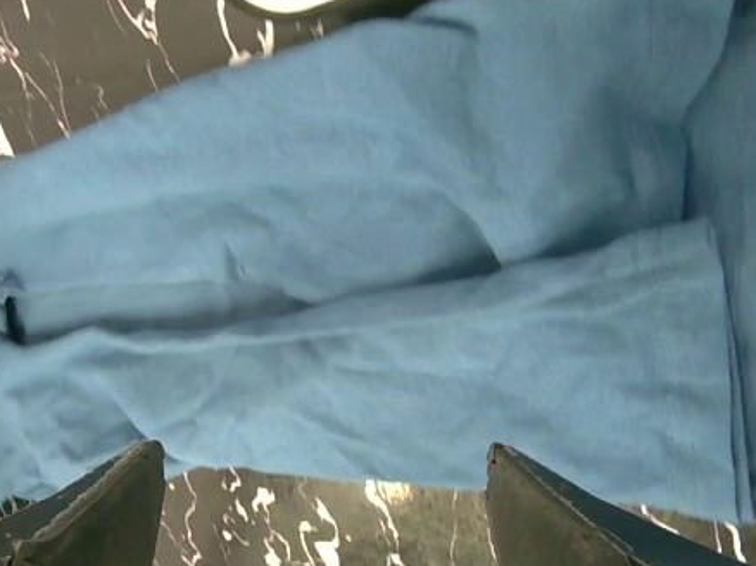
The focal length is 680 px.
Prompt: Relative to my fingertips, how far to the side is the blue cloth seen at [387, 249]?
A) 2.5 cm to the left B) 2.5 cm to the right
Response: B

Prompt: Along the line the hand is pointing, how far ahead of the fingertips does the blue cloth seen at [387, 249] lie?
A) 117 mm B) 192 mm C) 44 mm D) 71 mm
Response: A

